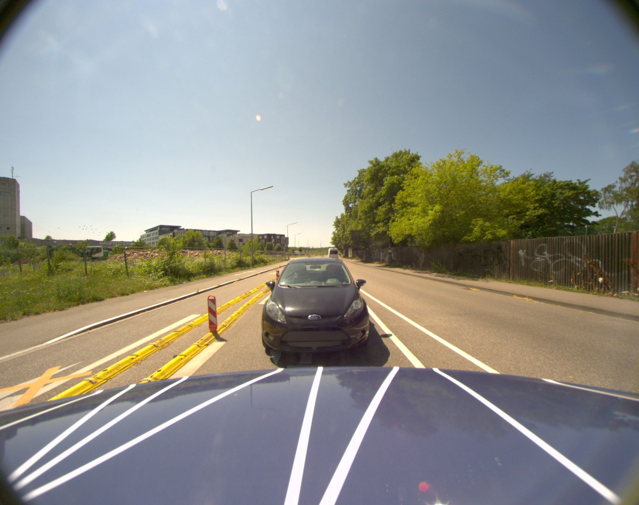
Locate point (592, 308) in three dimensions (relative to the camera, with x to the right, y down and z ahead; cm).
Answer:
(770, 153, 636)

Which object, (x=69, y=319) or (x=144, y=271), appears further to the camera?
(x=144, y=271)

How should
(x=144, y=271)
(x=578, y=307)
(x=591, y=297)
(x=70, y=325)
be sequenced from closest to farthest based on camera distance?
(x=70, y=325) → (x=578, y=307) → (x=591, y=297) → (x=144, y=271)

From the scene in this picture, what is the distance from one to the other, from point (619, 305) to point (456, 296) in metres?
4.16

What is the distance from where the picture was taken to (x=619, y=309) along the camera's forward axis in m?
6.23

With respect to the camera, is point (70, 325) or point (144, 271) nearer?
point (70, 325)

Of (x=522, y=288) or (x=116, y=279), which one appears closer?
(x=522, y=288)

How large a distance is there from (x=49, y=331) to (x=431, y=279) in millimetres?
15503

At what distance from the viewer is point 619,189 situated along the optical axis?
46859 millimetres

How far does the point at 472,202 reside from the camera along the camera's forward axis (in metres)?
13.7

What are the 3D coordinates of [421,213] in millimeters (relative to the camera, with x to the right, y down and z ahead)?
(6846, -2796, 15252)

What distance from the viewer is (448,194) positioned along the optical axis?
1456cm

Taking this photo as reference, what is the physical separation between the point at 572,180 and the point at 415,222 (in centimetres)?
5375

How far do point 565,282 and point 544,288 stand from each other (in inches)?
25.4

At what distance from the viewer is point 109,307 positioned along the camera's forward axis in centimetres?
717

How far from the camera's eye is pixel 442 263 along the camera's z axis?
16.2 m

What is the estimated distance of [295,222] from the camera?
52.9 m

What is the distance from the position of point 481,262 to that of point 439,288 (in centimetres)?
404

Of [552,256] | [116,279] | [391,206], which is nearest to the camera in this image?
[552,256]

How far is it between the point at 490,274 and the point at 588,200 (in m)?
56.5

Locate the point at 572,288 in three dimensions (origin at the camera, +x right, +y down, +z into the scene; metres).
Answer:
(9.50, 1.27, 8.48)

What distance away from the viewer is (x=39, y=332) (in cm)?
500

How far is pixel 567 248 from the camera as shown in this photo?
8.62 metres
